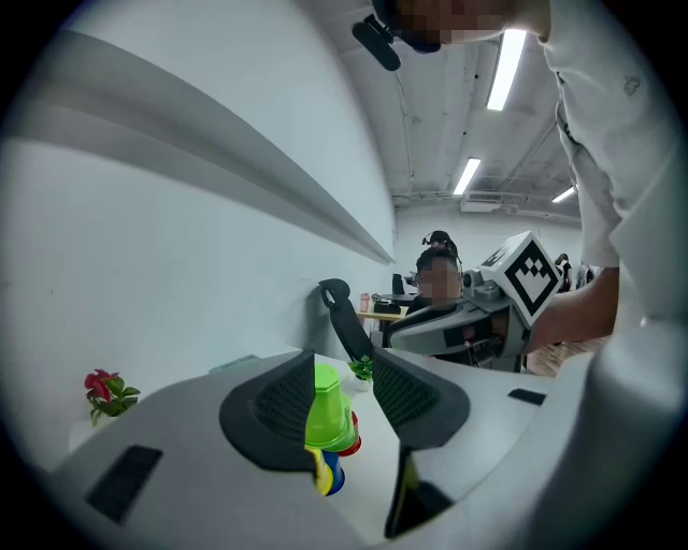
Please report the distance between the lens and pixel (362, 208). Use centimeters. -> 128.3
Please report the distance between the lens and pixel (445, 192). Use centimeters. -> 338.0
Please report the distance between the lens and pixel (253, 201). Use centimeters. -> 52.1
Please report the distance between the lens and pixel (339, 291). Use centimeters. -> 83.6
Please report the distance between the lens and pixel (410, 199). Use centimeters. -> 391.7
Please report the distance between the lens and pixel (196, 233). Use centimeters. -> 34.9
